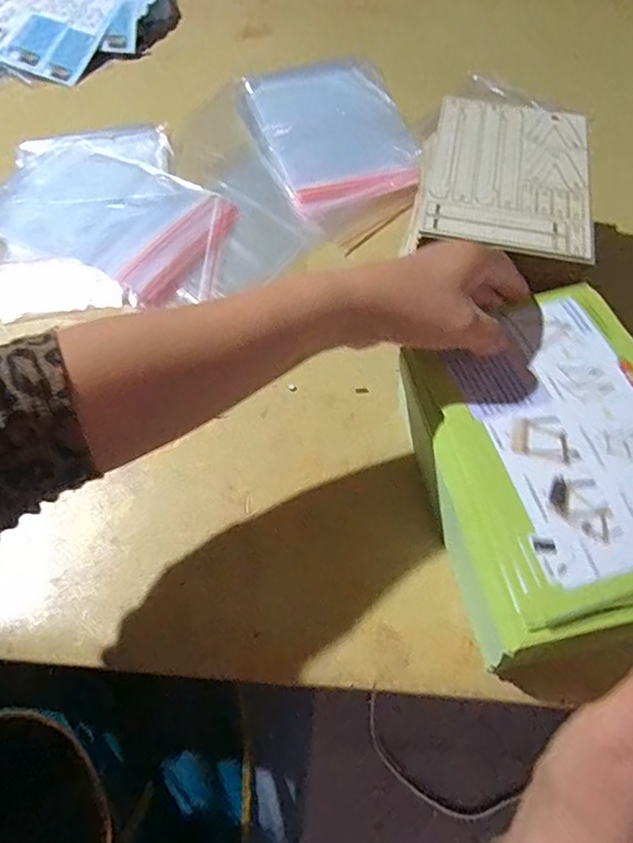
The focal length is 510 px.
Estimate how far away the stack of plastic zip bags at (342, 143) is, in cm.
60.0
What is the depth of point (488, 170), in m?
0.416
